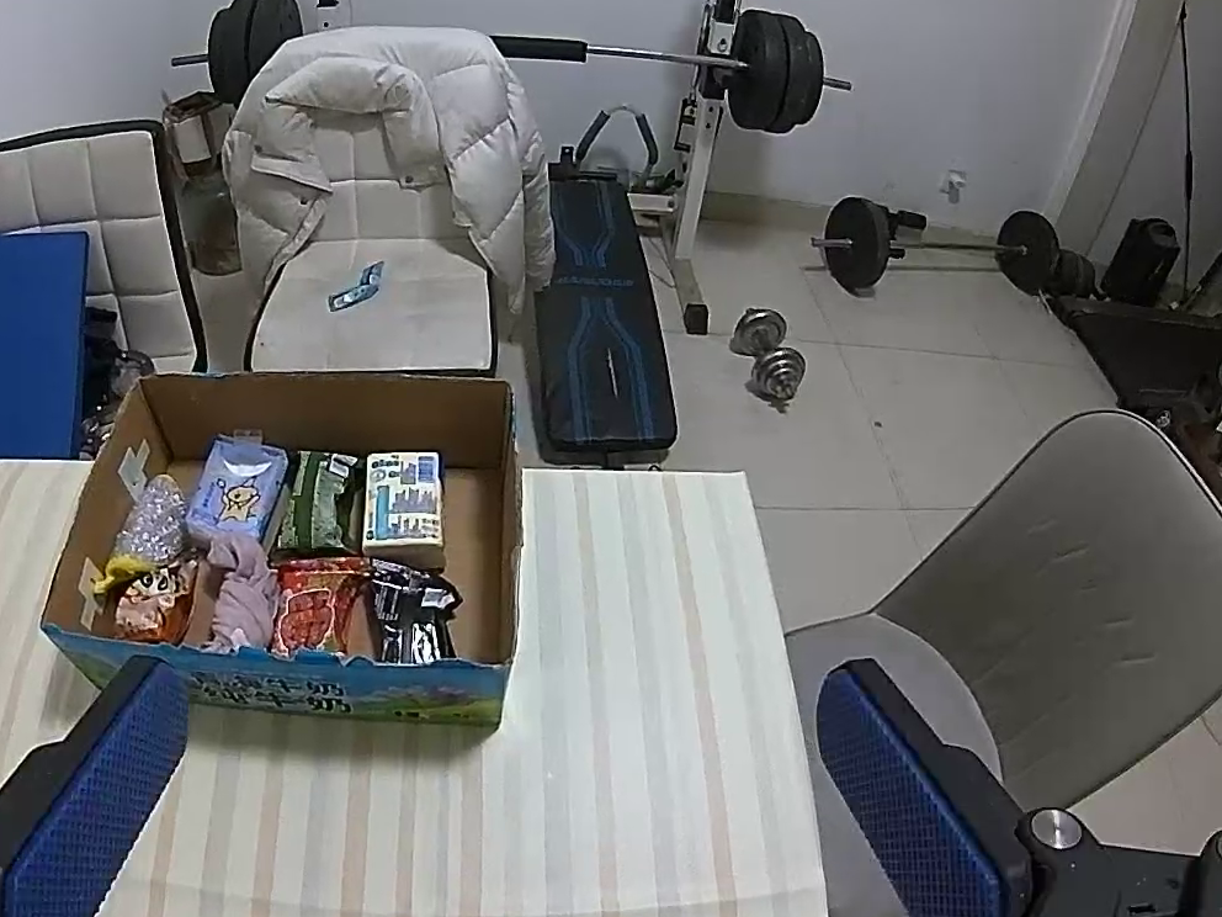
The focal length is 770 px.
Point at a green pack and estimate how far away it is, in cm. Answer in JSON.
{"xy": [318, 502], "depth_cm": 57.6}
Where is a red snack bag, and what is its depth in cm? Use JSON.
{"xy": [318, 605], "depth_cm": 53.1}
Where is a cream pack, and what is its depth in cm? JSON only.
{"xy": [404, 502], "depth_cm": 56.4}
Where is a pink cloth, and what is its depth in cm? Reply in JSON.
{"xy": [244, 588], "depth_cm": 52.9}
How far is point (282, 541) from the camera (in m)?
0.568
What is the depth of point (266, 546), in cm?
57.2
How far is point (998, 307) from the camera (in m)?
2.154
